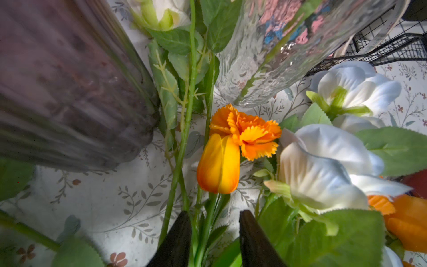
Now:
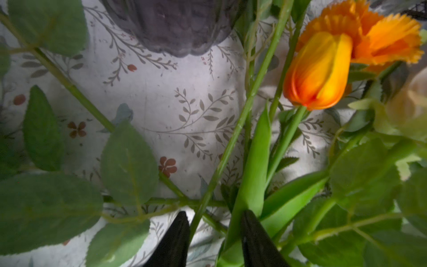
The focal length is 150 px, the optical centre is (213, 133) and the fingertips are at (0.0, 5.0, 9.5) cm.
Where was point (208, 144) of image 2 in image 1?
[154, 228]
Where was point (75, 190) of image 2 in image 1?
out of view
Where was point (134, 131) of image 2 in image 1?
[79, 242]
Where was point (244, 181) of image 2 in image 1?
out of view
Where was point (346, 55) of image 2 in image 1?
[233, 153]
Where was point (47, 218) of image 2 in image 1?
out of view
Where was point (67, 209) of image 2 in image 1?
out of view
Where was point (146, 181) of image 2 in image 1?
out of view
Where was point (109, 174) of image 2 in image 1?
out of view
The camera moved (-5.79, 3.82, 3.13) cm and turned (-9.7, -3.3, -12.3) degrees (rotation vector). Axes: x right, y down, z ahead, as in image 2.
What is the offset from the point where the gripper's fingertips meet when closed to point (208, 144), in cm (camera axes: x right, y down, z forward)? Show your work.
Match in image 1: (154, 228)
Lens distortion: small
Corrected for the turn = (154, 228) rotated by (9.7, 3.3, 12.3) degrees = (154, 182)
Shift in x = 154 - 208 = -54 px
Pixels from centre = 154 - 213 = -59 px
Depth = (focal length × move right - pixels from centre × move ahead) / shift = (150 × (-5.79) - (-59) × 3.13) / (-54) = (-868.5 - (-184.67)) / (-54) = -683.83 / (-54) = 12.7 cm
Right of the camera = (x - centre x) × depth / focal length = (208 - 213) × 12.7 / 150 = -0.4 cm
Down from the camera = (y - centre y) × depth / focal length = (144 - 133) × 12.7 / 150 = 0.9 cm
From the fingertips = (right, down, depth) - fingertips = (-0.4, 0.9, 12.7) - (0.0, 5.0, 9.5) = (-0.4, -4.1, 3.2) cm
Between the fingers? no
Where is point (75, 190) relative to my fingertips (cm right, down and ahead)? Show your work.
Match in image 1: out of view, so can't triangulate
Depth ≈ 8.4 cm
Right of the camera ≈ -7.7 cm
Down from the camera ≈ 3.0 cm
From the fingertips = (right, down, depth) - fingertips = (-7.7, 3.0, 8.4) - (0.0, 5.0, 9.5) = (-7.7, -2.0, -1.1) cm
Between the fingers? no
